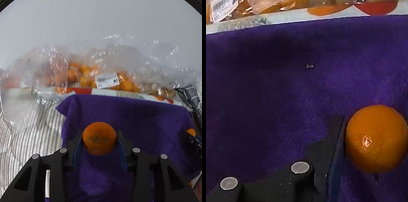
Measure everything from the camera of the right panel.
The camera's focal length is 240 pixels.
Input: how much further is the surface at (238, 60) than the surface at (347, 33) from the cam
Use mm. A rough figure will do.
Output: 54 mm
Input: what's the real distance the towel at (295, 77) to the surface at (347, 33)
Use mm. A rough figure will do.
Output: 58 mm
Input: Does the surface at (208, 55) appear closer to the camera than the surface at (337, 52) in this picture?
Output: No
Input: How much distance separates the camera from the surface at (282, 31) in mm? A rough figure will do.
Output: 197 mm
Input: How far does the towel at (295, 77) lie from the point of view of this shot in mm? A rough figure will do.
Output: 202 mm
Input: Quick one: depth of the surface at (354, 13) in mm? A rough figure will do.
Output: 179 mm
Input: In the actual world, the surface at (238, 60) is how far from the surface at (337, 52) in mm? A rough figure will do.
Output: 102 mm
